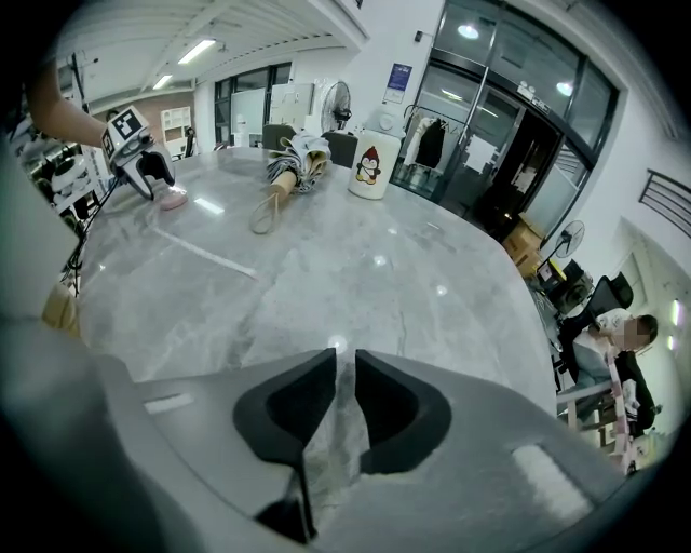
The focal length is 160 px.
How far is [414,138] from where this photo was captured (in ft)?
6.462

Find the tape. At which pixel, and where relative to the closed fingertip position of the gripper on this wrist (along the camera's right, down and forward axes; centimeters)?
[205,254], offset (-14.8, -7.0, 4.0)

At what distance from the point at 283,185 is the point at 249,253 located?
11.9 cm

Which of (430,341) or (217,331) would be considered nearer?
(217,331)

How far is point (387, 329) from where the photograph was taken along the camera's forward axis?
13.3 cm

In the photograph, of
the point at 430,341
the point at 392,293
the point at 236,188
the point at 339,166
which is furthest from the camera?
the point at 339,166

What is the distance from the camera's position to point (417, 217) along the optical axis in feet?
1.049

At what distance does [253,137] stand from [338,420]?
16.892 feet

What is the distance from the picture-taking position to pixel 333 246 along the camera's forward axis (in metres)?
0.197

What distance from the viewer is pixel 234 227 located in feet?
0.610

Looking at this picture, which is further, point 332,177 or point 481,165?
point 481,165

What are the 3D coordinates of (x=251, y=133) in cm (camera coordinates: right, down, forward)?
(-239.5, -343.4, 303.6)

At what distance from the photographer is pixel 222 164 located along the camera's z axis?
14.50 inches

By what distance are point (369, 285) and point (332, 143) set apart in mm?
1344

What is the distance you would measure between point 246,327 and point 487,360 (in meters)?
0.229

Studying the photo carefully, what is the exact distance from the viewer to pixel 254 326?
11.2 centimetres

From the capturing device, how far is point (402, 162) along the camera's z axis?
250.4cm

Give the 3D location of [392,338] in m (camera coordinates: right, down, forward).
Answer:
(0.039, 0.059, 0.129)
